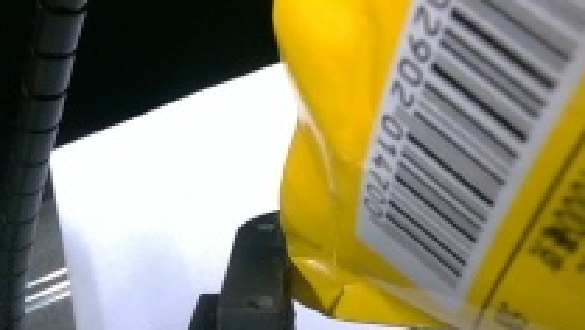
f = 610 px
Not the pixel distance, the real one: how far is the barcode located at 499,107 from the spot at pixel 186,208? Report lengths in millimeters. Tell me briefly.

Looks like 275 mm.

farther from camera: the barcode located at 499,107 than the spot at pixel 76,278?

Nope

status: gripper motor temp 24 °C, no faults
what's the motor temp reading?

24 °C

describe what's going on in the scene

A yellow plastic package with a printed barcode is close to the camera on the right, next to a black gripper finger. Behind it is a bright white surface against a dark background. A dark ribbed tube or cable runs down the left side.

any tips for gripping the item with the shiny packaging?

Grip gently, avoid crushing or tearing it.

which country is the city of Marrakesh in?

Morocco

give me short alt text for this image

Yellow barcoded package beside a black gripper finger

